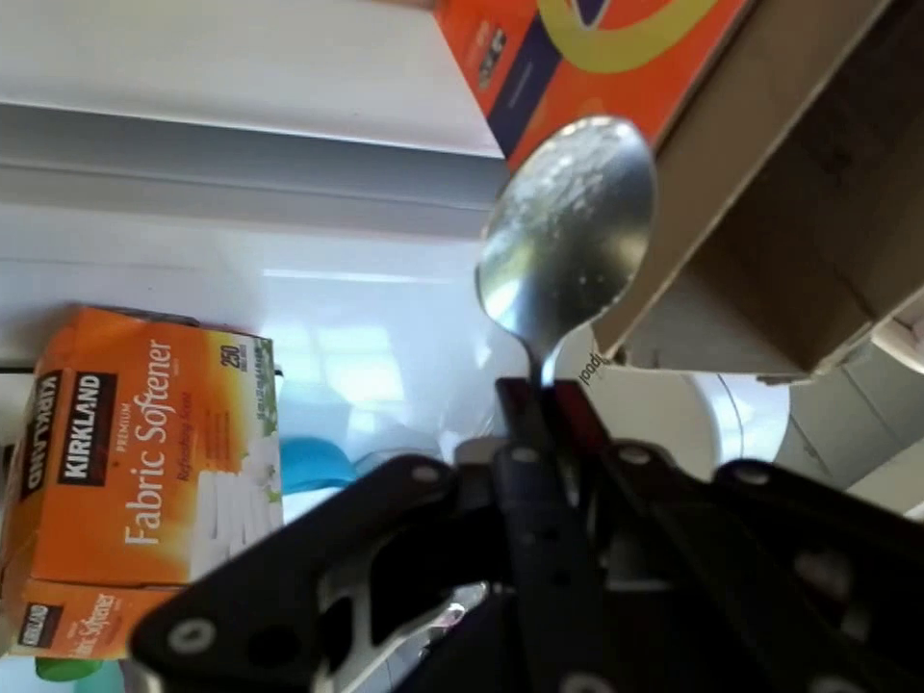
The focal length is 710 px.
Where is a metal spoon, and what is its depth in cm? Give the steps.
Location: (567, 232)
Edges: (497, 322), (643, 139)
Size in pixels = sqrt((643 - 497)**2 + (322 - 139)**2) = 234 px
True size ~ 4.8 cm
Depth = focal length * true size / size in pixels = 710 * 4.8 / 234 = 14.6 cm
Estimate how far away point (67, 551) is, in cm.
35.0
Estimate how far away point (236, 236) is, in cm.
44.2
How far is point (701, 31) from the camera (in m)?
0.191
